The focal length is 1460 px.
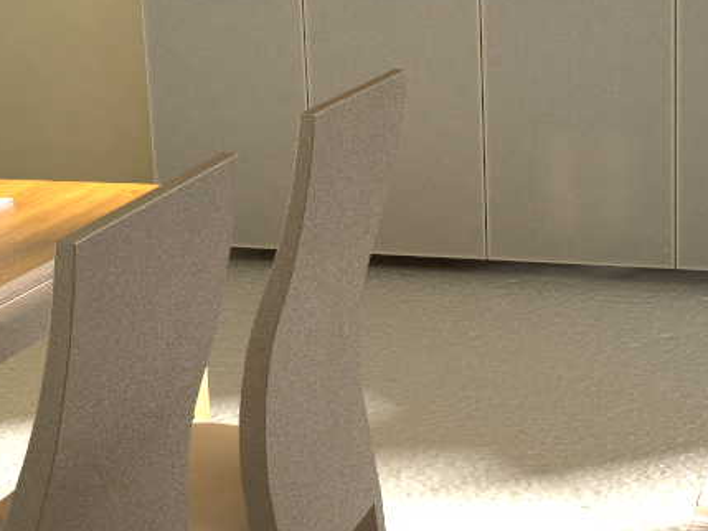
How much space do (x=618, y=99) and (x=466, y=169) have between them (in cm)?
52

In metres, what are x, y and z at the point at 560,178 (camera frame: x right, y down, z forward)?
(0.63, -0.27, 4.50)

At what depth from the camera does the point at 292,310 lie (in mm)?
1795

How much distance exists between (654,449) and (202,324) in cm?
202

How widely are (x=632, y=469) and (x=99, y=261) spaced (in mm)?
2198

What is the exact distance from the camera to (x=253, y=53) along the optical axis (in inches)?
186

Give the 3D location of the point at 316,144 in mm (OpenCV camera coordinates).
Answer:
(-44, -140, 1686)

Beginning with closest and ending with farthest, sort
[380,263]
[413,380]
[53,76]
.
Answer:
1. [413,380]
2. [380,263]
3. [53,76]

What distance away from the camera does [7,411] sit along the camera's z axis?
366cm

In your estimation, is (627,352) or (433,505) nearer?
(433,505)

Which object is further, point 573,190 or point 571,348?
point 573,190

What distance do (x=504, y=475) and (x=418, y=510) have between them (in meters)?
0.25

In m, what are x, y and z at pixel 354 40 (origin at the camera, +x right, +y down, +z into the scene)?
(0.00, -0.71, 4.60)

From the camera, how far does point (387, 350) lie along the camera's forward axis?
13.1 ft

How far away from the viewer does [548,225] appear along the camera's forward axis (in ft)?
14.9

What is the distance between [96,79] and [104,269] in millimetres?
4262

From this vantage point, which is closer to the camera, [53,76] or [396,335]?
[396,335]

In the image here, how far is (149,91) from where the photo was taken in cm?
489

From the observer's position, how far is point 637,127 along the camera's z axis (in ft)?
14.4

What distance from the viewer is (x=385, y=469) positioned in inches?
127

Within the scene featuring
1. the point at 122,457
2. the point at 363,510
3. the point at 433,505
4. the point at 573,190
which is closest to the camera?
the point at 122,457

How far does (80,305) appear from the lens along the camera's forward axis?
1.16 m

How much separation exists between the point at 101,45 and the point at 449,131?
1.47 meters
